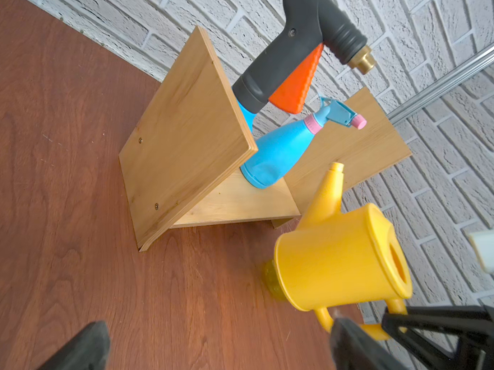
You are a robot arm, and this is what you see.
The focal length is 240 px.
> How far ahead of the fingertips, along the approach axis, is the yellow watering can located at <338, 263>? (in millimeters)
About 127 millimeters.
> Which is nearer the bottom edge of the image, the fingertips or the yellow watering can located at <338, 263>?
The fingertips.
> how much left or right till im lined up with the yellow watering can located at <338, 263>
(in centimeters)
Right 11.9 centimeters.
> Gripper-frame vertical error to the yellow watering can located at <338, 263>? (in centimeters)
Down 8.5 centimeters.
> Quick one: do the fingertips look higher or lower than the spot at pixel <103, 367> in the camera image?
Higher.
